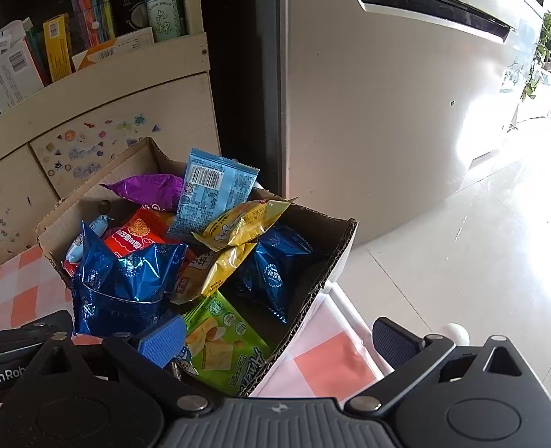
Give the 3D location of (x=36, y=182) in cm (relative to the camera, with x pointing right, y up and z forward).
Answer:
(-34.1, 6.9, 31.3)

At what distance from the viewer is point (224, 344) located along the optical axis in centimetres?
21.0

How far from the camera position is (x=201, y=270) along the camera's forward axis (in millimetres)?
216

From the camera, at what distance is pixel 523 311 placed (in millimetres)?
528

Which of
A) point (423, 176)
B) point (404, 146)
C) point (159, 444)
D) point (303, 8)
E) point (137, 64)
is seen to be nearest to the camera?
point (159, 444)

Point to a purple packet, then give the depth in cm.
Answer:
(146, 189), 28.8 cm

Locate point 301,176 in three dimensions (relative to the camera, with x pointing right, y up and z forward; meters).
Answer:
(0.038, 0.070, 0.428)

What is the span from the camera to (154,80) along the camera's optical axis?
1.064 feet

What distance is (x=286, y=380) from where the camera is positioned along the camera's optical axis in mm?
222

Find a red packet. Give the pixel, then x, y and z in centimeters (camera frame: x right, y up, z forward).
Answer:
(138, 233), at (-12.6, -0.7, 25.0)

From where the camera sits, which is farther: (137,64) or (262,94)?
(262,94)

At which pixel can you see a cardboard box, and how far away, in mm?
[339,252], 213 mm

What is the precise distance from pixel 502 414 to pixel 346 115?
391 mm

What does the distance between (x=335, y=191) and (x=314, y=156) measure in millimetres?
97

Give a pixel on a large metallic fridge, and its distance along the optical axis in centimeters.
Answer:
(386, 99), 38.1 centimeters

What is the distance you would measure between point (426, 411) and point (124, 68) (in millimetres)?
406

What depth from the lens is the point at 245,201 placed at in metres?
0.270

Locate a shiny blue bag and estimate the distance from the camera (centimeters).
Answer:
(130,280), 17.4 centimeters

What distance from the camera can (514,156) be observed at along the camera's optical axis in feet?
3.457

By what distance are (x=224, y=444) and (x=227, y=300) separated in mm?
204

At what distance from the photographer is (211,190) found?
0.269m

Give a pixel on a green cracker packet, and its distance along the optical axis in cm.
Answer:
(225,343), 21.0 cm

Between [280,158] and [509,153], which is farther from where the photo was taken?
[509,153]
